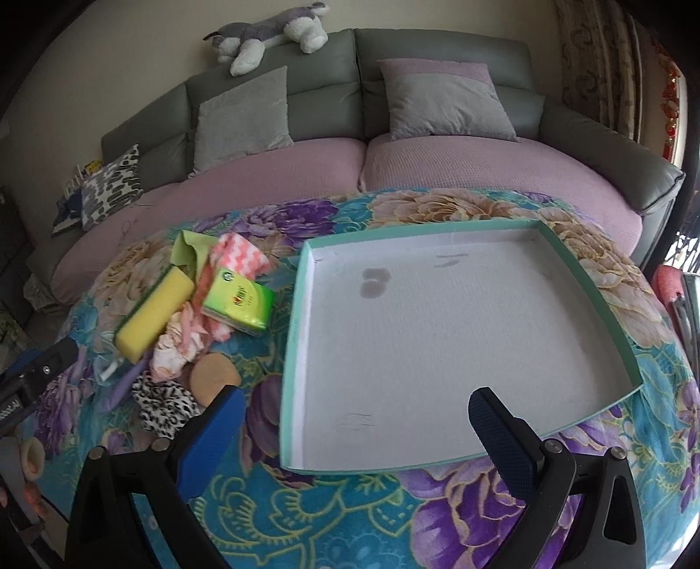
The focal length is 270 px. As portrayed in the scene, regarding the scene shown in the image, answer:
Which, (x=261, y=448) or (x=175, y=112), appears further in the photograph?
(x=175, y=112)

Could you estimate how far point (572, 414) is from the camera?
0.15 meters

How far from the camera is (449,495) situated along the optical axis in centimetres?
13.7

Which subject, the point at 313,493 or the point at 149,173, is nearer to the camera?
the point at 313,493

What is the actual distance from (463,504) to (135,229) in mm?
901

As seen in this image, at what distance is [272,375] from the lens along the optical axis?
8.63 inches

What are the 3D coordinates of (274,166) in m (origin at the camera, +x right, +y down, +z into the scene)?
(-0.207, -0.367, 0.599)

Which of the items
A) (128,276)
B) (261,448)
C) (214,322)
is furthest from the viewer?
(128,276)

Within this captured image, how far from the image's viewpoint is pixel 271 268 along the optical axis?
31.3 cm

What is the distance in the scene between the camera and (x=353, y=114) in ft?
2.61

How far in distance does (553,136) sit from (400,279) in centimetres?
100.1

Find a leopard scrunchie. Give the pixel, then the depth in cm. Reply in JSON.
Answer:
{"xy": [163, 407], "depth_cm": 16.8}

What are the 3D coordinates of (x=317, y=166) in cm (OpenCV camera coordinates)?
(-8.7, -33.6, 56.5)

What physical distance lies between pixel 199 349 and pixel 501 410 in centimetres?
24.8

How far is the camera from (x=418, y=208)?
0.36 meters

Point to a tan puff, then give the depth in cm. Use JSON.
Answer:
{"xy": [215, 376], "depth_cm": 20.6}

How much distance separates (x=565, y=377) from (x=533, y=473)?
6.64 inches

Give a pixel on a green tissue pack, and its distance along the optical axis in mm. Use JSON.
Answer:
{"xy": [238, 301], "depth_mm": 229}

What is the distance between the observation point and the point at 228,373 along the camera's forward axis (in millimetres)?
209

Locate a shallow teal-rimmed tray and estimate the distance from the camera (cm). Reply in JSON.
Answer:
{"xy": [302, 280], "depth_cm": 25.6}

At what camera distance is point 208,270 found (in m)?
0.27
